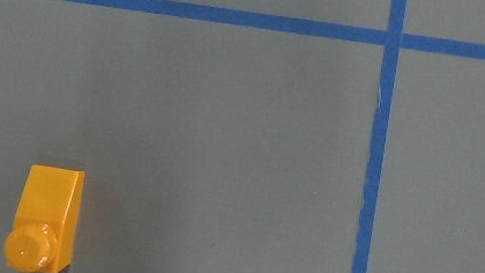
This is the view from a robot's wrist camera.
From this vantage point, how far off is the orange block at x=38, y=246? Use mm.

approx. 308 mm

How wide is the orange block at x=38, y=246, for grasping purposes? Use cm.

approx. 4.0 cm

